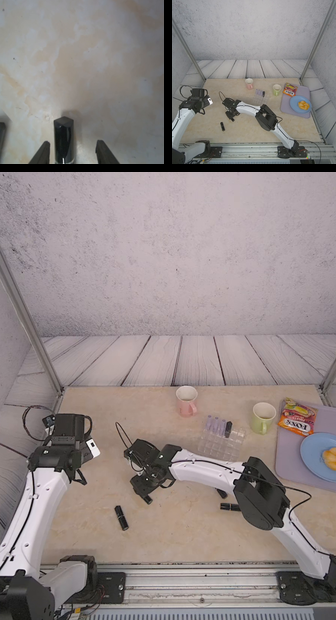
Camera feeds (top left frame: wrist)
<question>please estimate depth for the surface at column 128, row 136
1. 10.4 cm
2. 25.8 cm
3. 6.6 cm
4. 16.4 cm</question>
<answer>1</answer>
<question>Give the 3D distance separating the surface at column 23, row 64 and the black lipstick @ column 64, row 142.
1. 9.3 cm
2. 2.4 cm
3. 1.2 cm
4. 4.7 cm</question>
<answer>1</answer>
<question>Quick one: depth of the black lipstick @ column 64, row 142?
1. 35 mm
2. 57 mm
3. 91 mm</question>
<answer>3</answer>
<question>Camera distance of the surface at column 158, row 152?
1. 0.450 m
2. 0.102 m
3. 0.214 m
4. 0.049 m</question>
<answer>2</answer>
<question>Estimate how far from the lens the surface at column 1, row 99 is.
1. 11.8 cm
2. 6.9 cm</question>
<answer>1</answer>
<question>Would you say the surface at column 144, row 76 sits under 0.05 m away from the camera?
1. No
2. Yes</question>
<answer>1</answer>
